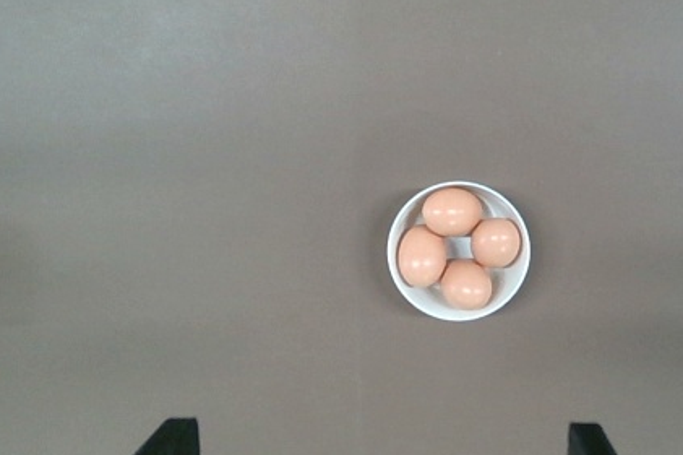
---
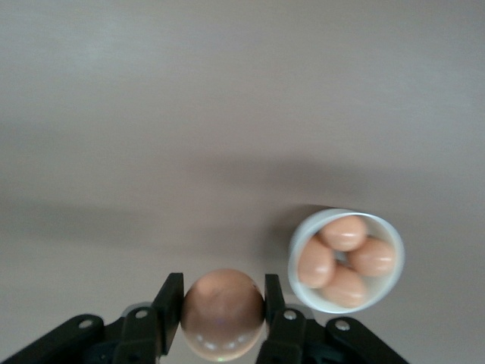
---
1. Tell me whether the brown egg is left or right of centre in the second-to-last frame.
right
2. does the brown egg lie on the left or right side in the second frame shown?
right
